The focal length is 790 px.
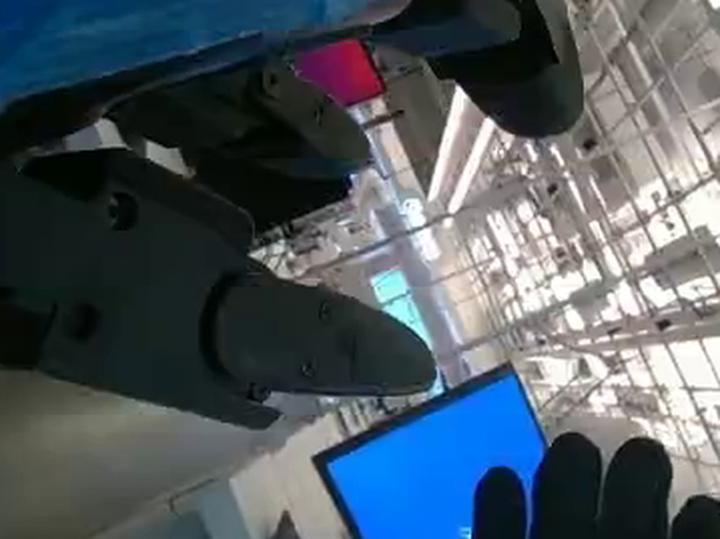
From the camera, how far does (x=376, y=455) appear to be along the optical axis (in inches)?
42.68

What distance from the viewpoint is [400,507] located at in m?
1.089

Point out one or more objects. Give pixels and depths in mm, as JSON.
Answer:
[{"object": "blue screen", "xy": [424, 511], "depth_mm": 1093}]

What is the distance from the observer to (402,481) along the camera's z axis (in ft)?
3.574

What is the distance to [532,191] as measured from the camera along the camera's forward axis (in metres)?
5.588
